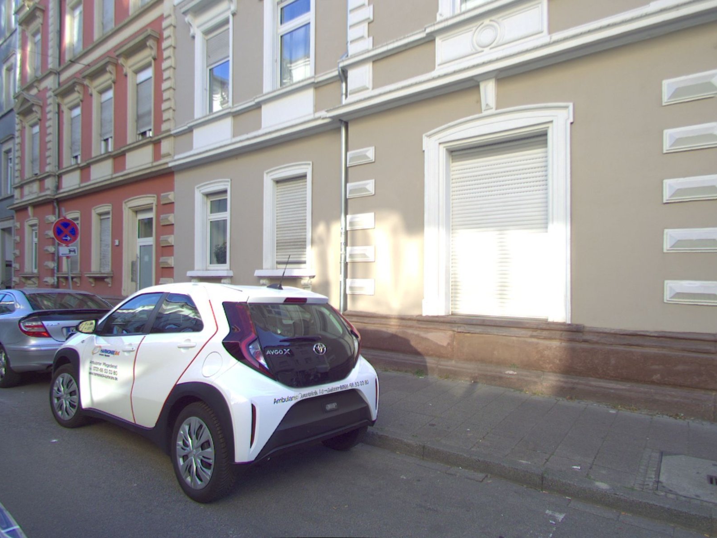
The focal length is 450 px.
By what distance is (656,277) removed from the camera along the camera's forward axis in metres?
5.19

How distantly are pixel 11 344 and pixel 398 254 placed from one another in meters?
5.64

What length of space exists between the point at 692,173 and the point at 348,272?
4780 millimetres

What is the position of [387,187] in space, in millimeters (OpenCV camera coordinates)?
(451, -1262, 7174)

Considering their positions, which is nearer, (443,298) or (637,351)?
(637,351)

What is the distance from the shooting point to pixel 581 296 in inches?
221

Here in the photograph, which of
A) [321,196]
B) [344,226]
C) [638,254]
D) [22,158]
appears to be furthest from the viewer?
[22,158]

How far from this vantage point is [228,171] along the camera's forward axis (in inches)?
385

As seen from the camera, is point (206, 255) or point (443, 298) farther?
point (206, 255)

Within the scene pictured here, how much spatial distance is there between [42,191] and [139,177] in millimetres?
6814

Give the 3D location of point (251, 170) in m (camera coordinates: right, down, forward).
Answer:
(-2.28, -2.04, 9.34)

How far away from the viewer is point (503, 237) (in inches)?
253

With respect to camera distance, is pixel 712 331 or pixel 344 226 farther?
pixel 344 226

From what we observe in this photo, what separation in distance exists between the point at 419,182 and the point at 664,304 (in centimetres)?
340

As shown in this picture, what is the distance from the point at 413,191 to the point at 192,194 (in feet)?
20.0

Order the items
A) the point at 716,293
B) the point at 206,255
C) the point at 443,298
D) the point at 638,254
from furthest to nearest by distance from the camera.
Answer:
the point at 206,255, the point at 443,298, the point at 638,254, the point at 716,293

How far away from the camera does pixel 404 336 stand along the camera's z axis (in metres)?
6.80

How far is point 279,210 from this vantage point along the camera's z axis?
910 cm

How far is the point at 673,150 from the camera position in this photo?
16.8ft

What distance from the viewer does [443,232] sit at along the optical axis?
6.66m

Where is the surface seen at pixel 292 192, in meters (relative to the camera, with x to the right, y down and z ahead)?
(-1.34, -1.49, 8.90)

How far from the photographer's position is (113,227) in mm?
12840

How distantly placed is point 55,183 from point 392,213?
1406 cm
